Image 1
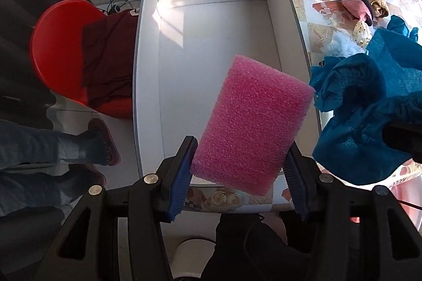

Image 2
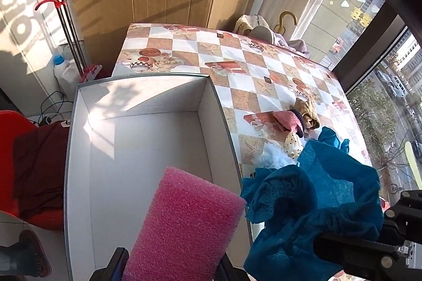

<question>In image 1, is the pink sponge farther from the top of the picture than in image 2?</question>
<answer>no</answer>
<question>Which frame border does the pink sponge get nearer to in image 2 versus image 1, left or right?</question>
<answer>left</answer>
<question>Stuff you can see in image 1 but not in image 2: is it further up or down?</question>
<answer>down</answer>
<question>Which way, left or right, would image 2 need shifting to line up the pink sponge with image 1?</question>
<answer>right</answer>
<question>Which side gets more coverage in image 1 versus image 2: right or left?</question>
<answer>left</answer>
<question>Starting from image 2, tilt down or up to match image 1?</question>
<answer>down</answer>
